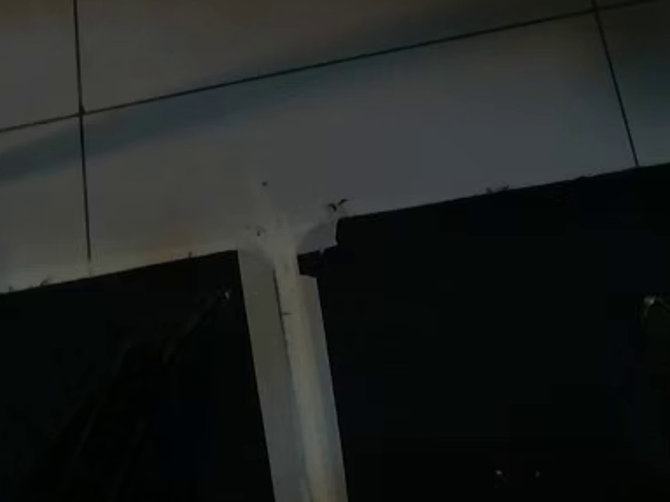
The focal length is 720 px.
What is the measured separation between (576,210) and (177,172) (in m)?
0.31

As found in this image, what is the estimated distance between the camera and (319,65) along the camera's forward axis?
1.909ft

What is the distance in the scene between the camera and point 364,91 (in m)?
0.57

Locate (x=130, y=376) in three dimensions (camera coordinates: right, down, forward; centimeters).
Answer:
(-2.4, 1.5, 8.7)

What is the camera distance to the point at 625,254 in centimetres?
50.4

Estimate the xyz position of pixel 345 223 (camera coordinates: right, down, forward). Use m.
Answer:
(0.009, -0.022, 0.545)

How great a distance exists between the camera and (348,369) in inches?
20.48

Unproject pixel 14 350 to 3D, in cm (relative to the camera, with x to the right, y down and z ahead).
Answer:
(-24.2, 7.5, 56.5)

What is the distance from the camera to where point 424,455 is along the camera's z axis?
498 mm

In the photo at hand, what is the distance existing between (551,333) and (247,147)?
0.903ft

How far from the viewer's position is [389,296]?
20.71 inches

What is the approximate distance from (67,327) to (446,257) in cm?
29.3

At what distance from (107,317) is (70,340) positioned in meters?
0.03

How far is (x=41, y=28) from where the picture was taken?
0.64 m

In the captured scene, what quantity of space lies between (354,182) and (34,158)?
27.0 cm

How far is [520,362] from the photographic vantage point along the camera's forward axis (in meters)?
0.50

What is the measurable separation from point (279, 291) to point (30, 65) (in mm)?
305

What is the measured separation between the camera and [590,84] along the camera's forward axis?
0.54 m
